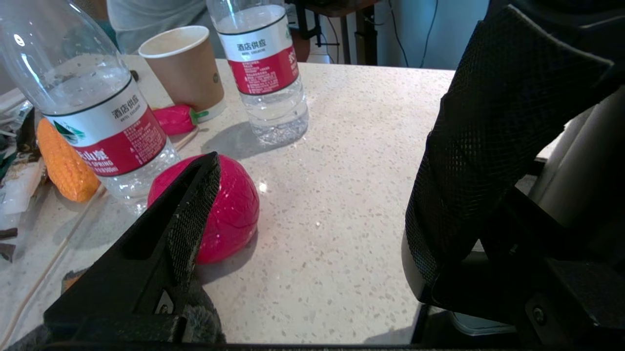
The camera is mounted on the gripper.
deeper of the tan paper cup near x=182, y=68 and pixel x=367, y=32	Pixel x=367, y=32
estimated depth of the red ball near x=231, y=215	21.1 centimeters
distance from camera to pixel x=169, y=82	36.0 centimeters
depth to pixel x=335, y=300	21.4 centimeters
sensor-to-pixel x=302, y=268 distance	23.3 centimeters
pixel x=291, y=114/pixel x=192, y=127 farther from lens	Pixel x=192, y=127
